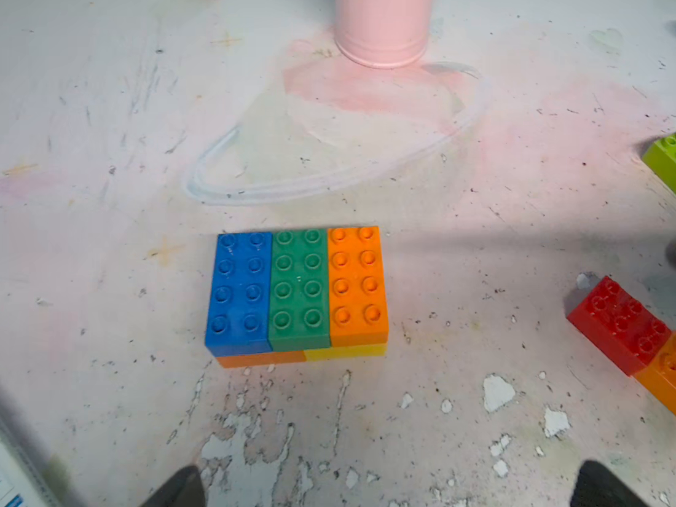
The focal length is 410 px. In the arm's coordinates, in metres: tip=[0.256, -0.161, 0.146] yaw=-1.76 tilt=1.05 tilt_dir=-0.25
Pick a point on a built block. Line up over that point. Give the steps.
Built block: at (630, 335)
Spot straight below the gripper: (363, 497)
Error right in the image ≈ 0.156 m
Error up in the image ≈ 0.076 m
Image right, in the arm's axes = (cos(yaw), sin(yaw)) = (cos(-1.76), sin(-1.76)) = (-0.188, -0.982)
Image up, in the arm's axes = (-sin(yaw), cos(yaw)) = (0.982, -0.188)
Move = error right · image right + error up · image up = 0.156 · (-0.188, -0.982) + 0.076 · (0.982, -0.188) = (0.045, -0.167) m
Goal = tip + move = (0.256, -0.161) + (0.045, -0.167) = (0.301, -0.328) m
Length of the move = √(0.045² + (-0.167)²) = 0.173 m
Already lined up (within 0.02 m)? 0.173 ≥ 0.02, so no
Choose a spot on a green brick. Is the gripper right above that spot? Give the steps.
Green brick: at (298, 314)
Spot straight below the gripper: (363, 497)
Error right in the image ≈ -0.039 m
Error up in the image ≈ 0.077 m
Image right, in the arm's axes = (cos(yaw), sin(yaw)) = (cos(-1.76), sin(-1.76)) = (-0.188, -0.982)
Image up, in the arm's axes = (-sin(yaw), cos(yaw)) = (0.982, -0.188)
Move = error right · image right + error up · image up = -0.039 · (-0.188, -0.982) + 0.077 · (0.982, -0.188) = (0.083, 0.024) m
Goal = tip + move = (0.256, -0.161) + (0.083, 0.024) = (0.339, -0.137) m
Length of the move = √(0.083² + 0.024²) = 0.086 m
Lined up (within 0.02 m)? 0.086 ≥ 0.02, so no
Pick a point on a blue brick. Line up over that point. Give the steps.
Blue brick: at (240, 286)
Spot straight below the gripper: (363, 497)
Error right in the image ≈ -0.072 m
Error up in the image ≈ 0.092 m
Image right, in the arm's axes = (cos(yaw), sin(yaw)) = (cos(-1.76), sin(-1.76)) = (-0.188, -0.982)
Image up, in the arm's axes = (-sin(yaw), cos(yaw)) = (0.982, -0.188)
Move = error right · image right + error up · image up = -0.072 · (-0.188, -0.982) + 0.092 · (0.982, -0.188) = (0.104, 0.053) m
Goal = tip + move = (0.256, -0.161) + (0.104, 0.053) = (0.360, -0.108) m
Length of the move = √(0.104² + 0.053²) = 0.117 m
Already lined up (within 0.02 m)? 0.117 ≥ 0.02, so no
